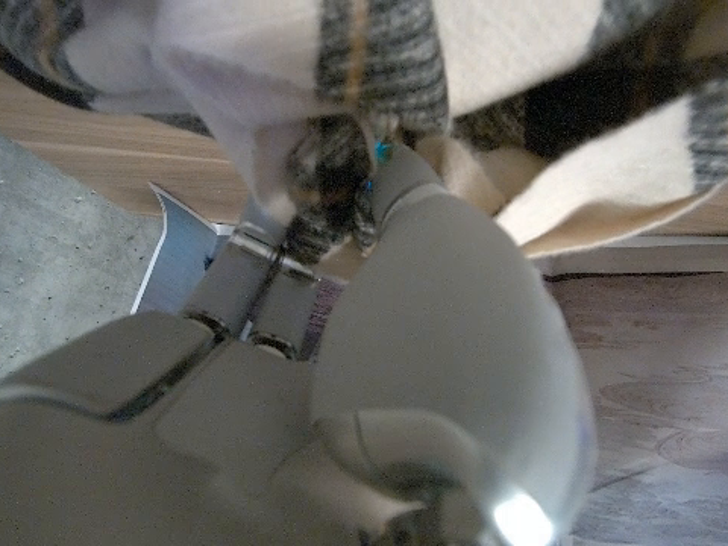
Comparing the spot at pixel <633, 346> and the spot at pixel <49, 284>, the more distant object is the spot at pixel <49, 284>.
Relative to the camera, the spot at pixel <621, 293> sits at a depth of 36.4 centimetres.
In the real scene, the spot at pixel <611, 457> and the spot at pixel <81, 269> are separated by 66.5 centimetres, point to point.
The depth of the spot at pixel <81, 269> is 47.5 centimetres.
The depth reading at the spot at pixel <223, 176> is 38.9 centimetres.
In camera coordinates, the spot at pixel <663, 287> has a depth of 35.4 centimetres.
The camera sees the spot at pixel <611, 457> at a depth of 30.4 centimetres.
